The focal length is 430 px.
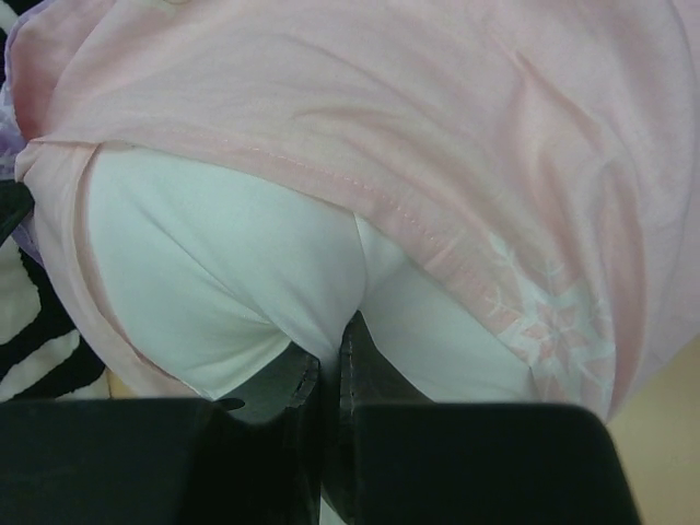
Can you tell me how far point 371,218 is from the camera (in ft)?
0.45

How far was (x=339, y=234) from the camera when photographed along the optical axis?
131 millimetres

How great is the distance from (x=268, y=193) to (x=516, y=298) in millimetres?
94

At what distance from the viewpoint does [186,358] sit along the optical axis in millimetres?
149

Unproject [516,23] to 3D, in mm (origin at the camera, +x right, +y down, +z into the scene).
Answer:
(68, -101, 178)

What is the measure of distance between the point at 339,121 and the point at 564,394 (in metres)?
0.13

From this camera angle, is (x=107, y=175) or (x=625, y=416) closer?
(x=107, y=175)

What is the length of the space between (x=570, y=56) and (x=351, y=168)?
0.386 ft

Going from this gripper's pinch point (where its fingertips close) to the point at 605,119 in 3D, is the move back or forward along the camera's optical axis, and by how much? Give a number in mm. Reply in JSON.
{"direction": "forward", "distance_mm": 29}

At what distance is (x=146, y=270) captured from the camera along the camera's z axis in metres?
0.15

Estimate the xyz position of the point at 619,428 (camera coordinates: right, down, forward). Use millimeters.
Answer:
(214, 130, 342)

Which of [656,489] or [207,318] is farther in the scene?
[656,489]

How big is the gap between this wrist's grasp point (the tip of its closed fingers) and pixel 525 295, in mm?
69

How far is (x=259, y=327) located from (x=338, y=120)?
73 millimetres

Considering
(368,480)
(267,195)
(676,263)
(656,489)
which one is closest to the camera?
(368,480)

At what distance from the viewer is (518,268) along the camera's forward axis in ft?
0.51

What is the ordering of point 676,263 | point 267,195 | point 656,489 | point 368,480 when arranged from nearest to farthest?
point 368,480, point 267,195, point 676,263, point 656,489

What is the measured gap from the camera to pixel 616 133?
0.584 feet

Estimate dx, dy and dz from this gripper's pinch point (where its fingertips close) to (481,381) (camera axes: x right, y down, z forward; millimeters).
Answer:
(52, 23, 8)

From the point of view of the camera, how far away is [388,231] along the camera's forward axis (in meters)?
0.14

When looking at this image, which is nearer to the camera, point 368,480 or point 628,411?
point 368,480

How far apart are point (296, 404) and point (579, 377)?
13.5 cm

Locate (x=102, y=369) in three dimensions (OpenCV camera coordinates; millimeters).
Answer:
(-295, 122, 505)

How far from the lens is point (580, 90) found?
180mm

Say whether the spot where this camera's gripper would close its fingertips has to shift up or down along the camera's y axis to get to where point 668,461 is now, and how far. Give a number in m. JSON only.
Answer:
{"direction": "down", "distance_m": 0.132}

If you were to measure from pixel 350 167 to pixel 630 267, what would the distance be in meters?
0.12

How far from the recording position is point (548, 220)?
165 millimetres
